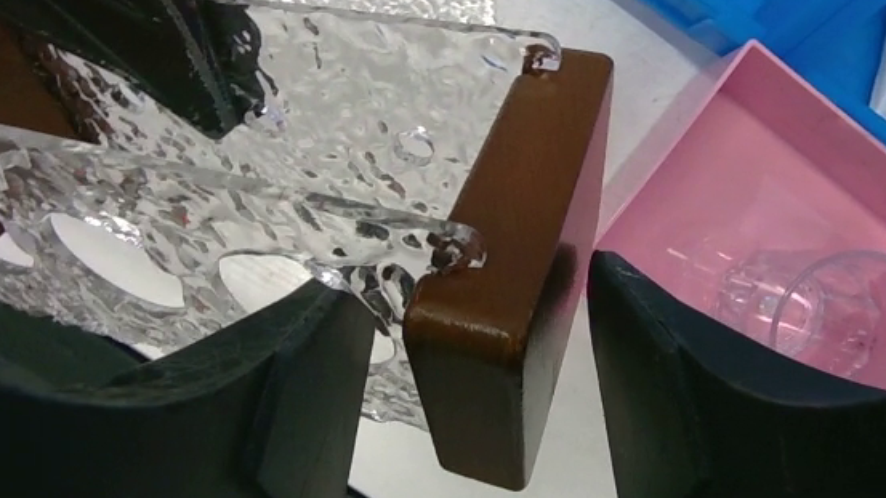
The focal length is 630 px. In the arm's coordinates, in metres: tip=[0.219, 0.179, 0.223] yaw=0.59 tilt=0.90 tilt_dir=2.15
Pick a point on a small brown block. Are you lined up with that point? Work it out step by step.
Small brown block: at (487, 329)
Where the gripper would land, going straight down: (480, 261)
Gap right in the picture ≈ 0.001 m
Gap up in the picture ≈ -0.006 m
Picture right, in the arm's axes = (cos(yaw), sin(yaw)) = (cos(0.59), sin(0.59)) = (0.831, 0.556)
Picture up, in the arm's axes = (-sin(yaw), cos(yaw)) = (-0.556, 0.831)
Move = gap right · picture right + gap up · picture up = 0.001 · (0.831, 0.556) + (-0.006) · (-0.556, 0.831) = (0.004, -0.004) m
Goal = tip + move = (0.219, 0.179) + (0.004, -0.004) = (0.223, 0.175) m
Length of the move = √(0.004² + (-0.004)²) = 0.006 m
Lined up (within 0.02 m)? 0.006 < 0.02, so yes
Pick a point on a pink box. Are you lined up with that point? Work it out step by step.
Pink box: at (750, 164)
Where the gripper would land, going straight down: (480, 261)
Gap right in the picture ≈ 0.159 m
Gap up in the picture ≈ 0.037 m
Picture right, in the arm's axes = (cos(yaw), sin(yaw)) = (cos(0.59), sin(0.59)) = (0.831, 0.556)
Picture up, in the arm's axes = (-sin(yaw), cos(yaw)) = (-0.556, 0.831)
Move = gap right · picture right + gap up · picture up = 0.159 · (0.831, 0.556) + 0.037 · (-0.556, 0.831) = (0.112, 0.119) m
Goal = tip + move = (0.219, 0.179) + (0.112, 0.119) = (0.331, 0.298) m
Length of the move = √(0.112² + 0.119²) = 0.163 m
Lined up (within 0.02 m)? 0.163 ≥ 0.02, so no
